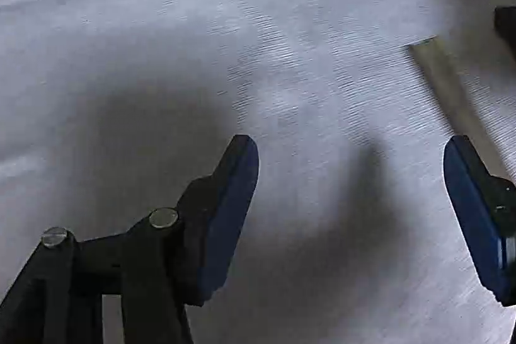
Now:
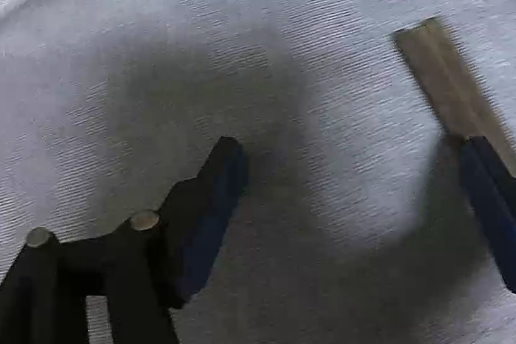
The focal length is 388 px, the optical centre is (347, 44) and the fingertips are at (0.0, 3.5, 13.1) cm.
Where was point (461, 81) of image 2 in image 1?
[453, 87]
